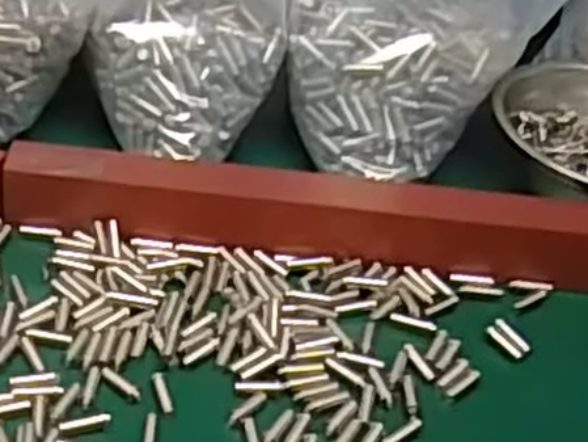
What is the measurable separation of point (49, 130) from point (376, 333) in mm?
224

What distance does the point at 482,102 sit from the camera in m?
0.556

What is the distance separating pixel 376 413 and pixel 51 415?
0.136 metres

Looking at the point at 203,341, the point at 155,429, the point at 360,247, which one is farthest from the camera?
the point at 360,247

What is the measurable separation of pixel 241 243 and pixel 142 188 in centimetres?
5.7

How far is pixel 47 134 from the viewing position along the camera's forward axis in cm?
55.1

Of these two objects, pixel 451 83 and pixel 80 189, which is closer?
pixel 80 189

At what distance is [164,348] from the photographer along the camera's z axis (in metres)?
0.431

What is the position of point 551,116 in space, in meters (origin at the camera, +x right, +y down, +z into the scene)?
(0.152, -0.063, 0.605)

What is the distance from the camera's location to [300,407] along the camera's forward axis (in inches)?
16.49

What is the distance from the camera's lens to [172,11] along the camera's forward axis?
51.5 centimetres

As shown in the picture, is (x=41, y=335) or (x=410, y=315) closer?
(x=41, y=335)

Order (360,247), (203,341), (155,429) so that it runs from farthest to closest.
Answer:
(360,247), (203,341), (155,429)

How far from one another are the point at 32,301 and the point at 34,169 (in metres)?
0.065

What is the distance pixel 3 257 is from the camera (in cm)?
46.0

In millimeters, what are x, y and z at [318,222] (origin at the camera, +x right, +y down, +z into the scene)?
(12, 0, 501)

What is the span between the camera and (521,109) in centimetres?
57.9

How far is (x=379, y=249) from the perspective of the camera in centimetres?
50.2

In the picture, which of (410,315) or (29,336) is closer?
(29,336)

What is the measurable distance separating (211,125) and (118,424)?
181mm

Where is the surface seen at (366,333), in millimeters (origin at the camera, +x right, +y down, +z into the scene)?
(32, 51, 461)

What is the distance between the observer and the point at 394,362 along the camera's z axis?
1.474 feet

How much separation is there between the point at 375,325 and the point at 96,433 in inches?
5.69
